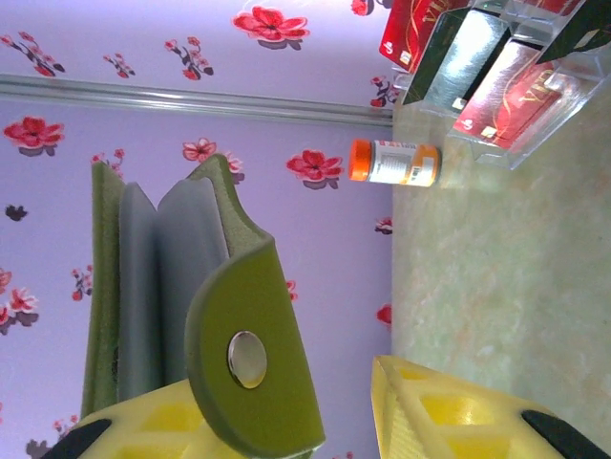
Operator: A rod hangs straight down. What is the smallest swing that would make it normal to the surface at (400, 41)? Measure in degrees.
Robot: Roughly 52 deg.
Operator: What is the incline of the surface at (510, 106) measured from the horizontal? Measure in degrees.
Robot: Roughly 68 deg.
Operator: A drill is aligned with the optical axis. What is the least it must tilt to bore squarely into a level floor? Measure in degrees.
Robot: Roughly 88 deg.
